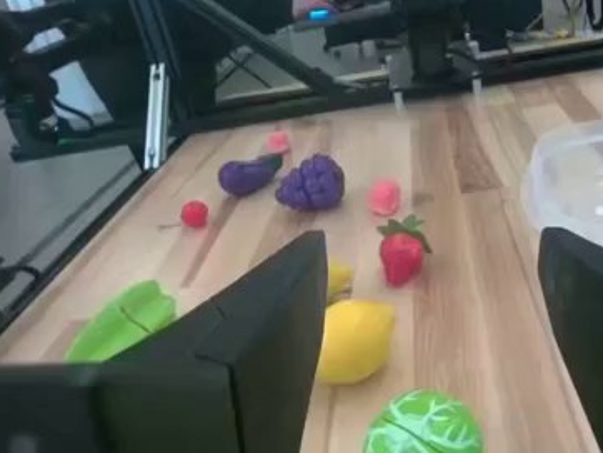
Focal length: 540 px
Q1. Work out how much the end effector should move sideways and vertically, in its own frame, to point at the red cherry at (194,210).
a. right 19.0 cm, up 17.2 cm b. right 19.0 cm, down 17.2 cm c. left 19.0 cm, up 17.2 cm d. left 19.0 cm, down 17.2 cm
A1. d.

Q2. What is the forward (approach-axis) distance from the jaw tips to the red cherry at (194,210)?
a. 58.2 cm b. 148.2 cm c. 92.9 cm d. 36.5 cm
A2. d.

